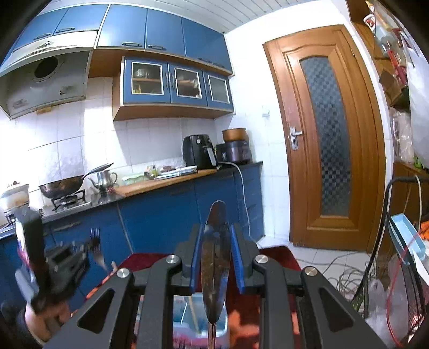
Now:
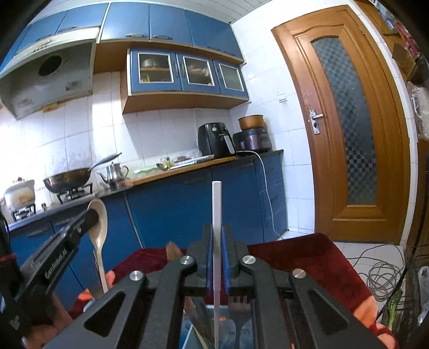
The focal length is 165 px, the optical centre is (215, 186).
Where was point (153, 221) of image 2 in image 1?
[142, 227]
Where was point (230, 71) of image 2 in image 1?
[218, 83]
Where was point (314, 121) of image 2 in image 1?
[293, 138]
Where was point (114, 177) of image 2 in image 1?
[104, 183]
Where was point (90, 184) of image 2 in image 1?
[82, 190]
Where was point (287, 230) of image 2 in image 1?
[264, 236]
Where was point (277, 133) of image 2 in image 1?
[258, 145]
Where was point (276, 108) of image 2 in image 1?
[259, 122]
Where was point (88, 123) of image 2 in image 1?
[80, 128]
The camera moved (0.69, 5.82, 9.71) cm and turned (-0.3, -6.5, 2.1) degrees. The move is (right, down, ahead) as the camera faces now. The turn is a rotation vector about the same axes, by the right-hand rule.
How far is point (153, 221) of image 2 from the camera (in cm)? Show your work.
Same point in image 1: (142, 227)
Lens distortion: too large to triangulate
Depth ≈ 69.9 cm
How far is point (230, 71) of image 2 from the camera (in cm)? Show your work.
Same point in image 1: (218, 83)
Lens distortion: too large to triangulate
Depth ≈ 126.0 cm
